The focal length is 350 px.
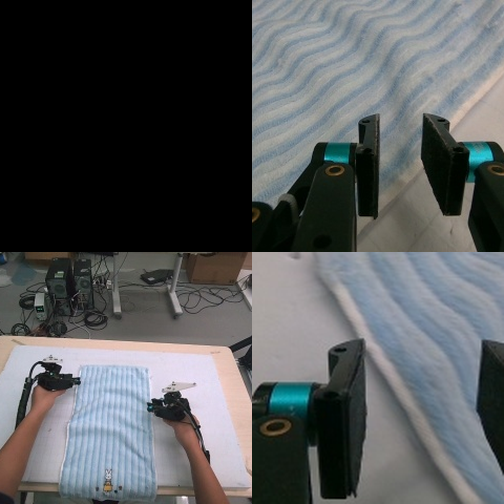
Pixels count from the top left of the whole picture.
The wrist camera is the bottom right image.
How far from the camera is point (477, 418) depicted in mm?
140

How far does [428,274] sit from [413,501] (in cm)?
10.9

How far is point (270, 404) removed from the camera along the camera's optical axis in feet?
0.258

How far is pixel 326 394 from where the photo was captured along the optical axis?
0.075 meters

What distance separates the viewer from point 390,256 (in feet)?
0.577

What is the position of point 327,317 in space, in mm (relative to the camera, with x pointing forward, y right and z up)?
(151, -22, 26)

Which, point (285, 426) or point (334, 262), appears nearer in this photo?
point (285, 426)

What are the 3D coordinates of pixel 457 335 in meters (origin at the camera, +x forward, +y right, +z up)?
(0.159, 0.036, 0.019)

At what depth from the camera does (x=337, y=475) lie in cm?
7.8

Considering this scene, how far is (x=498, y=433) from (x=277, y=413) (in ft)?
0.180

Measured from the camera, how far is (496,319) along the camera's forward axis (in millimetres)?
168

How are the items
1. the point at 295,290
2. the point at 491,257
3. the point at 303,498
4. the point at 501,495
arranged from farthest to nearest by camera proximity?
1. the point at 491,257
2. the point at 295,290
3. the point at 501,495
4. the point at 303,498

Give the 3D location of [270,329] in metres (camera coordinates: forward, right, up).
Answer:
(0.144, -0.043, 0.020)

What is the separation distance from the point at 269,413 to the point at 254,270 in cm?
10.1

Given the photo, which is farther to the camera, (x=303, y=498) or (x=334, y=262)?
(x=334, y=262)

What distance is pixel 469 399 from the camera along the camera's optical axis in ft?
0.473

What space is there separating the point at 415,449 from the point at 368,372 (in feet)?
0.115

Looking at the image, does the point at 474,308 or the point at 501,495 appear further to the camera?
the point at 474,308

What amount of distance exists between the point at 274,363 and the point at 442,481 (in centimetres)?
7.6

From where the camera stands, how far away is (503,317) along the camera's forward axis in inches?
6.66

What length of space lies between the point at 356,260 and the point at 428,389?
7.4 cm

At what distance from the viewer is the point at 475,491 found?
0.127m

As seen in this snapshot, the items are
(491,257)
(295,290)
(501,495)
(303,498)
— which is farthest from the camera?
(491,257)
